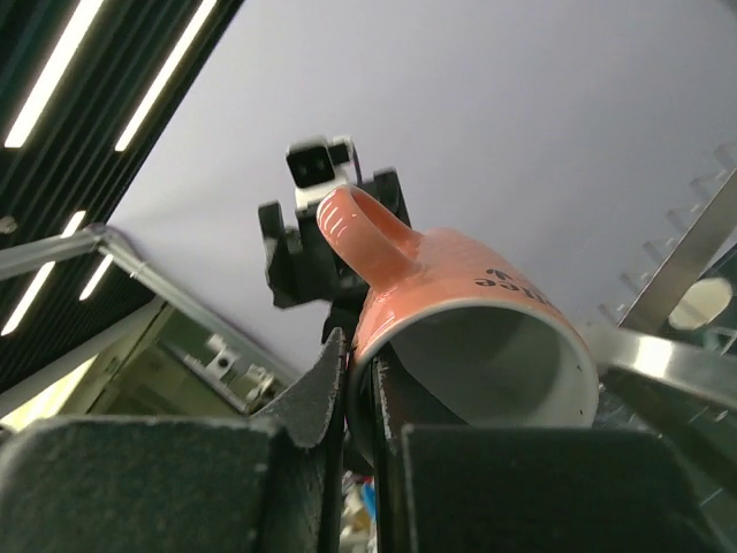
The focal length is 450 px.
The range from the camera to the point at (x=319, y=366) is ten centimetres.
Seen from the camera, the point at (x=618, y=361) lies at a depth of thirty centimetres.
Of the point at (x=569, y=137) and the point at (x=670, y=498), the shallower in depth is the point at (x=670, y=498).
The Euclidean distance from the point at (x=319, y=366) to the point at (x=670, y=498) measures eight centimetres.
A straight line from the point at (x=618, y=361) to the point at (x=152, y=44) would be two hundred seventy-six centimetres long.
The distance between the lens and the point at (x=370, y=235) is twelve centimetres.
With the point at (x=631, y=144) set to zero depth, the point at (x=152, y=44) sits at one hundred fifty-six centimetres.
